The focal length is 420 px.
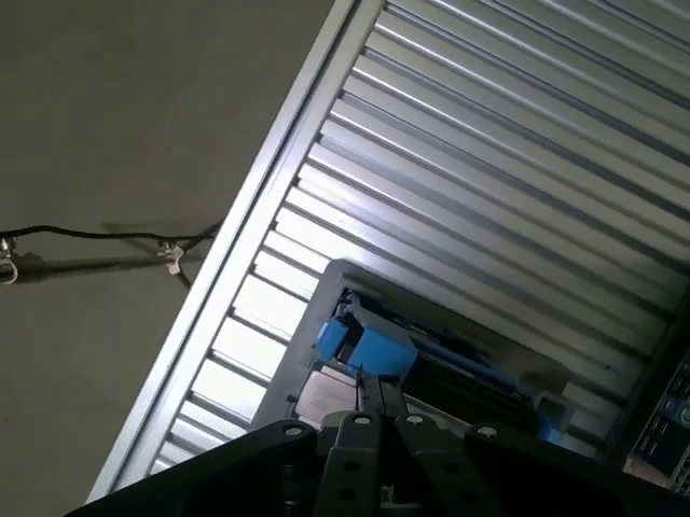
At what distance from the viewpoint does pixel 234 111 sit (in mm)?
1099

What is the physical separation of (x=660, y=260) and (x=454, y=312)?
0.567ft

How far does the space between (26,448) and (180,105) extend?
3.435ft

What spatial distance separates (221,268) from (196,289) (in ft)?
0.085

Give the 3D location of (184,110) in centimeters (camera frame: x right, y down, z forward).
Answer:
(-42.6, -39.6, 110.2)

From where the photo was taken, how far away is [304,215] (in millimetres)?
345

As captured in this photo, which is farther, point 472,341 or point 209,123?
point 209,123

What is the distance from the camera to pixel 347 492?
78 millimetres

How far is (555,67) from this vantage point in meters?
0.338

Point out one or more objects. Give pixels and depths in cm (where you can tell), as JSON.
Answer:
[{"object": "dark cable", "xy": [98, 236]}, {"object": "dull floor", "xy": [130, 129], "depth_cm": 110.7}]

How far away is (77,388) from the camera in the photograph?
1158 mm

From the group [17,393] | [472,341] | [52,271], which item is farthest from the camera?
[17,393]

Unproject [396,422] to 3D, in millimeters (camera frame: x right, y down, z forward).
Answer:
(13, 43, 112)

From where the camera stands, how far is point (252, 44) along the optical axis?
109.3 cm

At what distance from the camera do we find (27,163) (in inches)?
44.01

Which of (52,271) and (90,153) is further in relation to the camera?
(90,153)

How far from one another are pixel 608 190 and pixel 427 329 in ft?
0.610

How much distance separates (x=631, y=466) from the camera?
1.049ft
